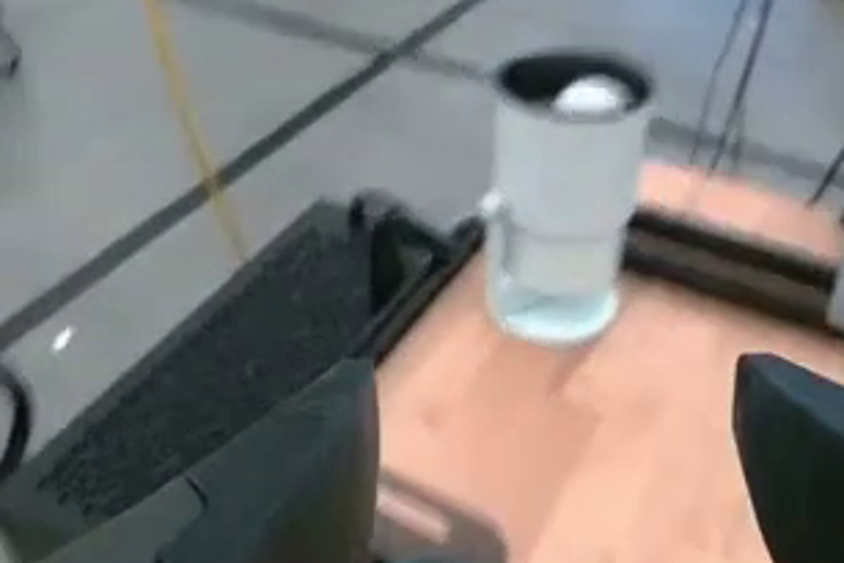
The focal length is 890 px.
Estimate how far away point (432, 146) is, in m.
2.514
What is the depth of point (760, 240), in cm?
75.8
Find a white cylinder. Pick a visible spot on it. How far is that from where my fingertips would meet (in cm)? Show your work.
Where the fingertips would meet: at (551, 384), depth ≈ 11.0 cm
White cylinder: at (567, 146), depth ≈ 56.3 cm
Ahead = object depth - fingertip depth = 56.3 - 11.0 = 45.3 cm
Right of the fingertips ≈ 5.2 cm
Down from the fingertips ≈ -7.1 cm
Distance = sqrt(ahead^2 + right^2 + down^2) = sqrt(45.3^2 + 5.2^2 + (-7.1)^2) = 46.1 cm
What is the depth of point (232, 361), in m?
1.005
